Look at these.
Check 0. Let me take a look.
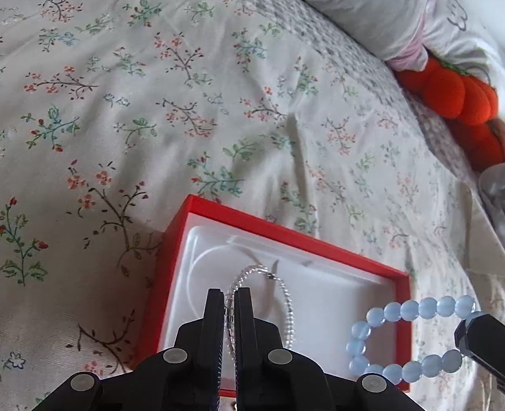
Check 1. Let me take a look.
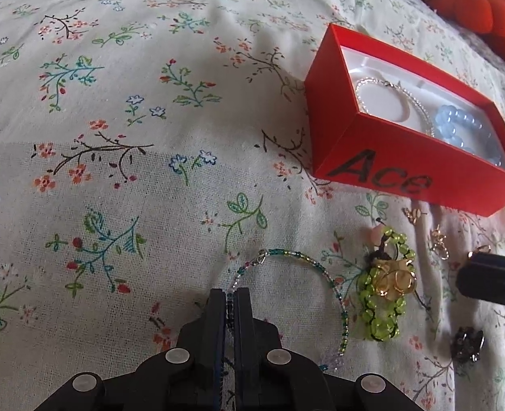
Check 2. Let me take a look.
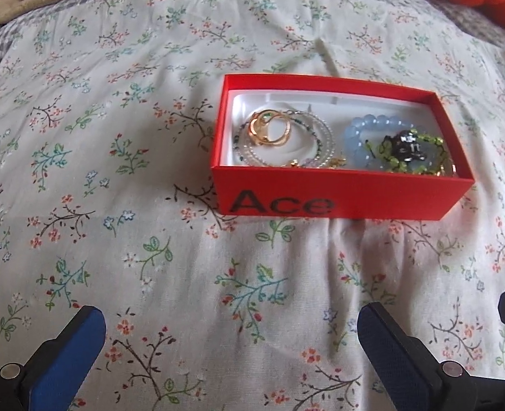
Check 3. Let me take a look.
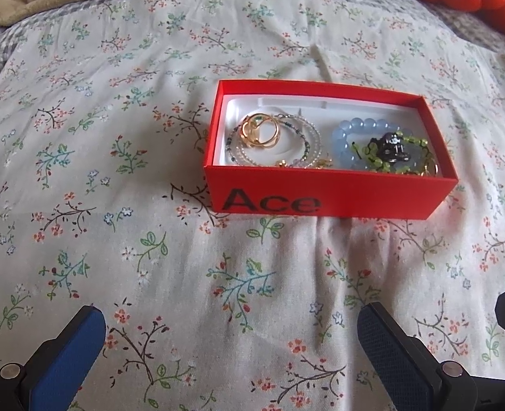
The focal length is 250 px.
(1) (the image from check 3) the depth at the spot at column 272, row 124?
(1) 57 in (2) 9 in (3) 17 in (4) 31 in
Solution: (2) 9 in
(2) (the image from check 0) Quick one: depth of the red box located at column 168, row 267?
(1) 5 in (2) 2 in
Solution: (1) 5 in
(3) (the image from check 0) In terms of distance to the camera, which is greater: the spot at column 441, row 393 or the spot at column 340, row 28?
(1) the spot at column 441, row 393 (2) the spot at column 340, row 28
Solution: (2) the spot at column 340, row 28
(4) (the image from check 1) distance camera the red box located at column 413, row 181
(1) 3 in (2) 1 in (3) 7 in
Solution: (3) 7 in
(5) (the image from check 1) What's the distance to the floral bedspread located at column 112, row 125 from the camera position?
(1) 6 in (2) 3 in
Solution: (1) 6 in
